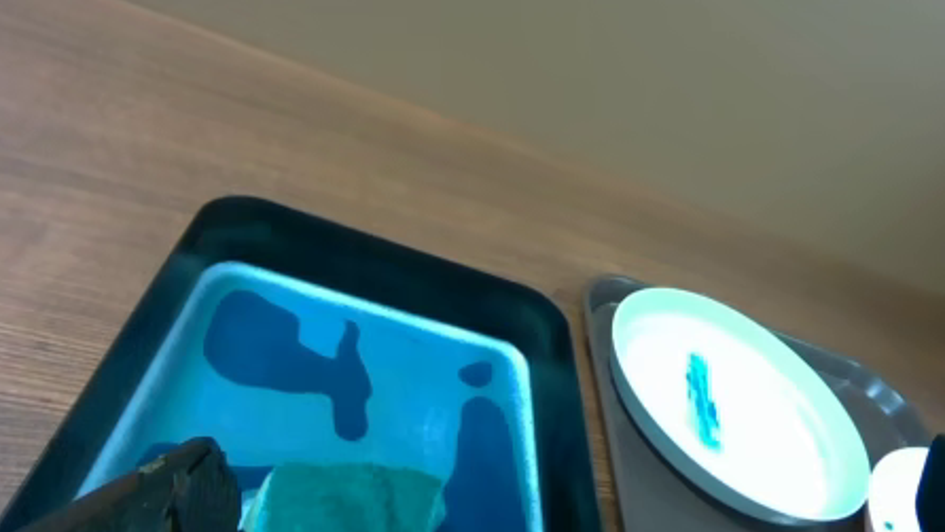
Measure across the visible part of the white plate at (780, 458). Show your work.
True size ≈ 18.0 cm
Opposite edges: (616, 315), (857, 508)
Size in pixels = √((857 - 616)² + (508 - 315)²) = 309 px
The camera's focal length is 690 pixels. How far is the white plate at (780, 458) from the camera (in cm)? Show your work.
Distance from the camera = focal length · true size / size in pixels = 690 · 18.0 / 309 = 40.2 cm
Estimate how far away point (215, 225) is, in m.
0.316
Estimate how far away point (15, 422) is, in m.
0.236
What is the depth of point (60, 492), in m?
0.212
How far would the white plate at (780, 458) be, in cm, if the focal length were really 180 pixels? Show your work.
Distance from the camera = focal length · true size / size in pixels = 180 · 18.0 / 309 = 10.5 cm
